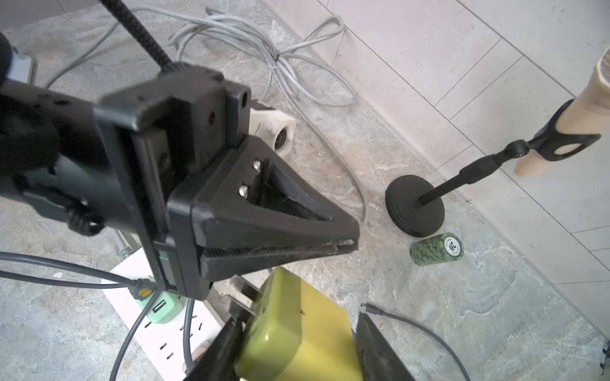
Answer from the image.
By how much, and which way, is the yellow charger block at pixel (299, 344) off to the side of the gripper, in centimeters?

Right 0.1cm.

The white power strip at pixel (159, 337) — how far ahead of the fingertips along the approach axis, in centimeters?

9.2cm.

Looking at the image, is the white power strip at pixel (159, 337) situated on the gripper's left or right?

Left.

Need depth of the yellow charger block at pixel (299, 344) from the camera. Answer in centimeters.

7.0cm.

